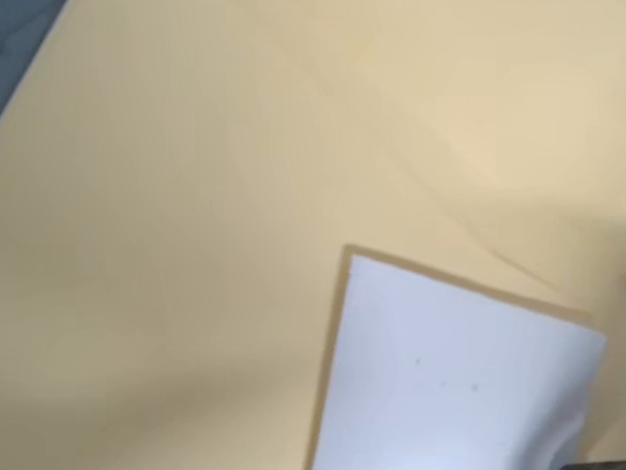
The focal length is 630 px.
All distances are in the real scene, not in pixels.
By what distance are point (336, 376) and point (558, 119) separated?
0.304 feet

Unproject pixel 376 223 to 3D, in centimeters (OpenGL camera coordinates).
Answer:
(1.6, 0.2, -15.7)

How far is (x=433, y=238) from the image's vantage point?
163mm

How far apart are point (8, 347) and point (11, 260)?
15 mm

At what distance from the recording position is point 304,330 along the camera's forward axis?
0.482ft

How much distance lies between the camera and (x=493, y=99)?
17.0 cm

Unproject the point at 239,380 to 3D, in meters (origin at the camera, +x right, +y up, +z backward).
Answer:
(-0.015, -0.031, -0.140)

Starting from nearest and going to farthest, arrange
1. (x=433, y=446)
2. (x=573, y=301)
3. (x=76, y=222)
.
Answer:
(x=76, y=222) → (x=433, y=446) → (x=573, y=301)

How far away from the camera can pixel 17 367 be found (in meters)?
0.12

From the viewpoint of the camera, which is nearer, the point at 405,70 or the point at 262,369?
the point at 262,369

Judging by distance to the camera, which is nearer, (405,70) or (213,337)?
(213,337)

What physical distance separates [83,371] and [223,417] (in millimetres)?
29

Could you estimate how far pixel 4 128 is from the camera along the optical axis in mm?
128

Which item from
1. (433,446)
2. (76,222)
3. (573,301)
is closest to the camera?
(76,222)

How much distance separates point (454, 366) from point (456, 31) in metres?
0.08

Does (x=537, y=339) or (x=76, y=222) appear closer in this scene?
(x=76, y=222)

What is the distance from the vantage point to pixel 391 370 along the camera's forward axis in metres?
0.15

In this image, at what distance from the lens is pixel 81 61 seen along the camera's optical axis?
134 millimetres

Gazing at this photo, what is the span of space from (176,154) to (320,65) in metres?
0.04

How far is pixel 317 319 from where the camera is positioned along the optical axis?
5.85 inches

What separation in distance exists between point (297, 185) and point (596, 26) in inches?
3.86

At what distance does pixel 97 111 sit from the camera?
0.14 metres

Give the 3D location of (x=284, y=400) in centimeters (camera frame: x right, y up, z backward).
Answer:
(-0.6, -3.6, -14.4)
